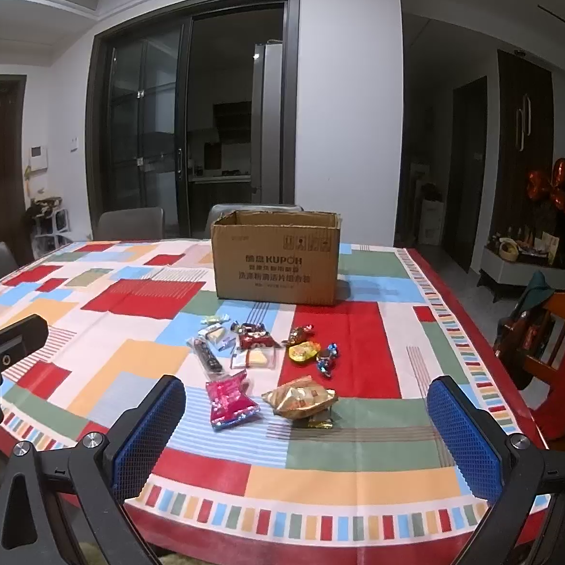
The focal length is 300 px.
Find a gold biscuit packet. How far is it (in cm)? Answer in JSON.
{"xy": [297, 399], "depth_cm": 29.7}
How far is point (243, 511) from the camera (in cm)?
20.5
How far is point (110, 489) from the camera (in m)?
0.046
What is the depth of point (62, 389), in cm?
30.1
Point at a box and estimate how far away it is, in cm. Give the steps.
Position in the image: (268, 256)
Edges: (212, 253), (338, 259)
Apparent size = sqrt((338 - 212)**2 + (259 - 253)**2) = 126 px
Physical size ~ 23.2 cm
Distance = focal length * physical size / apparent size = 300 * 23.2 / 126 = 55.2 cm
